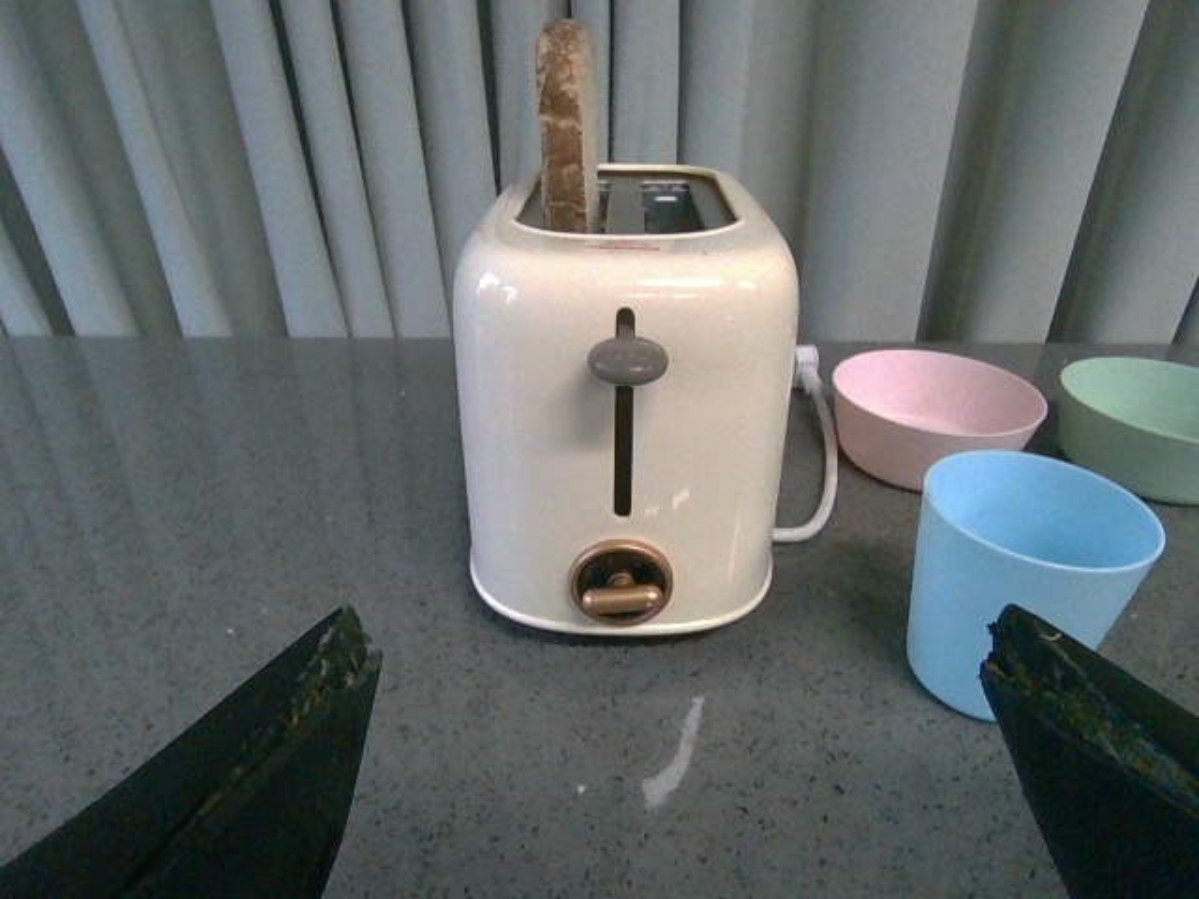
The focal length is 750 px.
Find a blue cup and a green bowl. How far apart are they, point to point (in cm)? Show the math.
Blue cup: at (1035, 532), depth ≈ 29.8 cm
Green bowl: at (1134, 392), depth ≈ 47.7 cm
Offset across the image ≈ 18.5 cm
Depth offset = 47.7 - 29.8 = 17.9 cm
Total distance = √(offset across the image² + depth offset²) = √(18.5² + 17.9²) = 25.7 cm
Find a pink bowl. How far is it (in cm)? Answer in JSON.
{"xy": [913, 407], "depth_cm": 48.8}
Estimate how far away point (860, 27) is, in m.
0.51
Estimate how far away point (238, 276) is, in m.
0.62
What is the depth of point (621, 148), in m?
0.53
